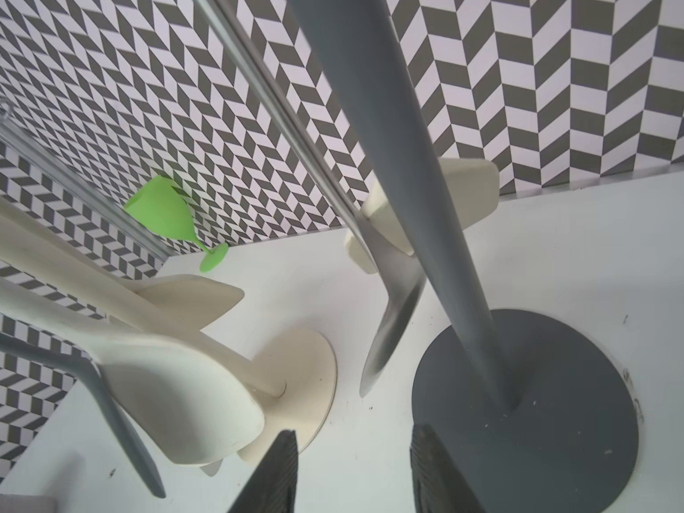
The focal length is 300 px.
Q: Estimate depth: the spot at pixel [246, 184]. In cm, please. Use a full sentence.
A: The range from the camera to the spot at pixel [246, 184] is 45.0 cm.
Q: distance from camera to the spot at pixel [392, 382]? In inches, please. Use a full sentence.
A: Seen from the camera, the spot at pixel [392, 382] lies at a depth of 10.5 in.
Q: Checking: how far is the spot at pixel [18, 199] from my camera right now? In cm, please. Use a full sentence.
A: The camera sees the spot at pixel [18, 199] at a depth of 53.8 cm.
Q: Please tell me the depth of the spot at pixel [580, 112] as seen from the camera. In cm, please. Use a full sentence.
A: In camera coordinates, the spot at pixel [580, 112] has a depth of 26.6 cm.
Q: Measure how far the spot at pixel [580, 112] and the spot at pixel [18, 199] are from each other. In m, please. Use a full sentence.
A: The straight-line distance between the spot at pixel [580, 112] and the spot at pixel [18, 199] is 0.865 m.
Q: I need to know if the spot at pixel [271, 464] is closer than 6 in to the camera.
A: yep
